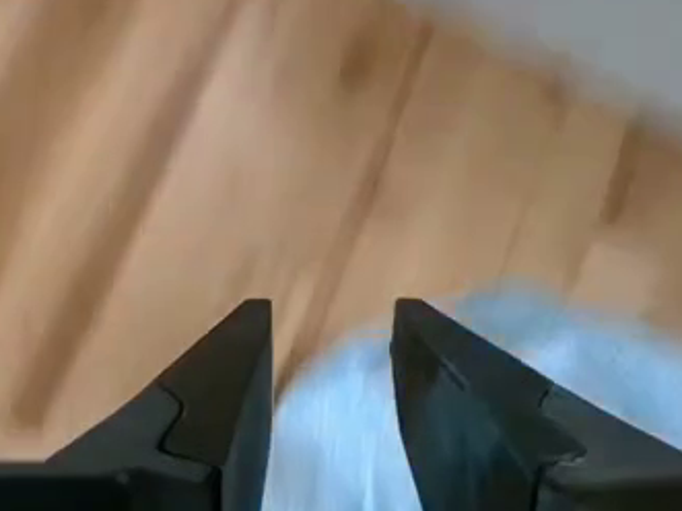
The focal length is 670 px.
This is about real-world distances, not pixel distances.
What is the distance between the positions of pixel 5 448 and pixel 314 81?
0.744ft

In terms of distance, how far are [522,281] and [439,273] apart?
0.161 feet

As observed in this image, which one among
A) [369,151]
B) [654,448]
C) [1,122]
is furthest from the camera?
[369,151]

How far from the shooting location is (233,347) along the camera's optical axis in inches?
3.35

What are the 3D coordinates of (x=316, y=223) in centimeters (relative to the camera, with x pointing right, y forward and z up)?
(-1.3, 33.6, 1.6)

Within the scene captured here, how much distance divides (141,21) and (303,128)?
0.096 m

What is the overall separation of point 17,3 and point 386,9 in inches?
7.38

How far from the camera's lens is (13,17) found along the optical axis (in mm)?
293

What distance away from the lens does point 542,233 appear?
379mm

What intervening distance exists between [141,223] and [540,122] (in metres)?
0.227

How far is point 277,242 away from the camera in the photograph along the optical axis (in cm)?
32.9

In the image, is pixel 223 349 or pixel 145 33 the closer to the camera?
pixel 223 349

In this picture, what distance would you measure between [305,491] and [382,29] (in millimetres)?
236

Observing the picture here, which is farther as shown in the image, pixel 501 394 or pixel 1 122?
pixel 1 122

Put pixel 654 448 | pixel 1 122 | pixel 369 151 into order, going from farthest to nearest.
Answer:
pixel 369 151, pixel 1 122, pixel 654 448

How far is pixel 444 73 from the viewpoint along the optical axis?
364 mm

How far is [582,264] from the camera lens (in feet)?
1.268

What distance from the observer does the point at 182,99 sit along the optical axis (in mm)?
317

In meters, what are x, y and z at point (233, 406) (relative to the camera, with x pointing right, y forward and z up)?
(-0.011, 0.069, -0.015)

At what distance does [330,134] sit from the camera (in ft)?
1.118

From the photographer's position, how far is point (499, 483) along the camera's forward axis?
0.070 metres

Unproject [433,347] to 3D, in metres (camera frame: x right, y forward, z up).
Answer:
(0.012, 0.088, -0.012)

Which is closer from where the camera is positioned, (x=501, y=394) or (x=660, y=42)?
(x=501, y=394)
